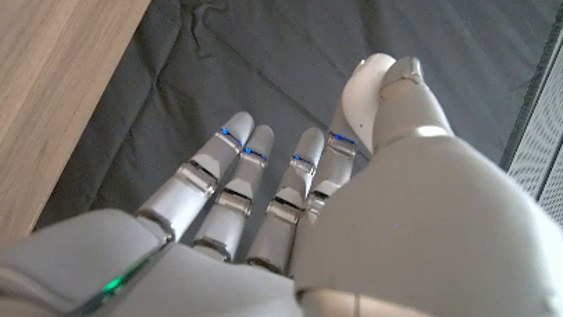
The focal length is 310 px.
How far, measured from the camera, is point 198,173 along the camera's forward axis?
4.76 inches

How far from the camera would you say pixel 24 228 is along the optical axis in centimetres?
39.4

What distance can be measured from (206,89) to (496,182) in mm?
486

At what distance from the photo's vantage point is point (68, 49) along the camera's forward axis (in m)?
0.320

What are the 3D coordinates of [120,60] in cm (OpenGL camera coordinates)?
(-23.1, 12.7, -46.5)

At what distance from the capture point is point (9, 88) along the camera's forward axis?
258 mm

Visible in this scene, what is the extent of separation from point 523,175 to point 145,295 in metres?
1.776

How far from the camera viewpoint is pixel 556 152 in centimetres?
134.9

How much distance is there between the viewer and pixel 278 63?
55.3cm

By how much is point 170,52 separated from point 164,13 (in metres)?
0.051

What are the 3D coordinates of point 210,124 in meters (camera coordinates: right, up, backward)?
(-0.114, 0.048, -0.508)

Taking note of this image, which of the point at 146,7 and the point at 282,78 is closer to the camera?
the point at 146,7

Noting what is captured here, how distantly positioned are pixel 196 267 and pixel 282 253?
0.042 m

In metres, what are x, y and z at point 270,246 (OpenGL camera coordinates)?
(-0.004, -0.030, -0.111)

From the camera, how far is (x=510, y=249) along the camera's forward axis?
0.050 meters

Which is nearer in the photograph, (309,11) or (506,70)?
(309,11)

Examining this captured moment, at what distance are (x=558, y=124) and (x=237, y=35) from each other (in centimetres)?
158.0

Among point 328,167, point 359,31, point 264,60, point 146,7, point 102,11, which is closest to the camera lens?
point 328,167

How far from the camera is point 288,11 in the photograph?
563mm

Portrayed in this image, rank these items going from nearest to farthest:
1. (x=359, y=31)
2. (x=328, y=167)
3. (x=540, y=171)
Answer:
1. (x=328, y=167)
2. (x=359, y=31)
3. (x=540, y=171)

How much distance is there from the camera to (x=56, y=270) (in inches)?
2.35

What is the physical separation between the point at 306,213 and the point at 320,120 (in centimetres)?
46.8
